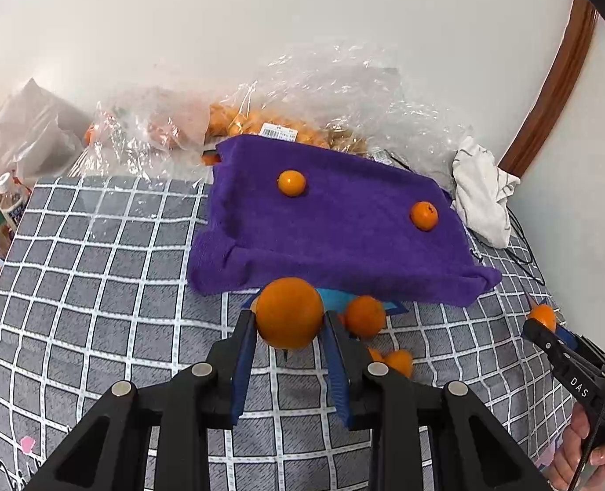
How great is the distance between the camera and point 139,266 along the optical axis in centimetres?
23.4

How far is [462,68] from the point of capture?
0.41 meters

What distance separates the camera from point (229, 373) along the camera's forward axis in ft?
0.23

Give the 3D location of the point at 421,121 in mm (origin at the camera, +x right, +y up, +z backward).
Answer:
(233, 239, -447)

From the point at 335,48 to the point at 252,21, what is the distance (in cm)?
15.1

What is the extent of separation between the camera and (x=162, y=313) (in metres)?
0.21

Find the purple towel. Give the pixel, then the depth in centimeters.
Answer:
[336, 229], 32.9 centimeters

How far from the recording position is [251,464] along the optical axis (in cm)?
15.3

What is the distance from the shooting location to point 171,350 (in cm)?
19.5

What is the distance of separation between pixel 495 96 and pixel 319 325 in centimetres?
68.7

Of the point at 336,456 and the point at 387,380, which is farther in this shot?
the point at 336,456

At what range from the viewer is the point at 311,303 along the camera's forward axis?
0.12 meters

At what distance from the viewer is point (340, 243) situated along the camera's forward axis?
0.32 metres

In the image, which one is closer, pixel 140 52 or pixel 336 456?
pixel 336 456

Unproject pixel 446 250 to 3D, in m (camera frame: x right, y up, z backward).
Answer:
(0.214, -0.007, -0.359)

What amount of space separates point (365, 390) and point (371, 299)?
0.19m

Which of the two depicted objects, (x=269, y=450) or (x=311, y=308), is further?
(x=269, y=450)

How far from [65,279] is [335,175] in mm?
380
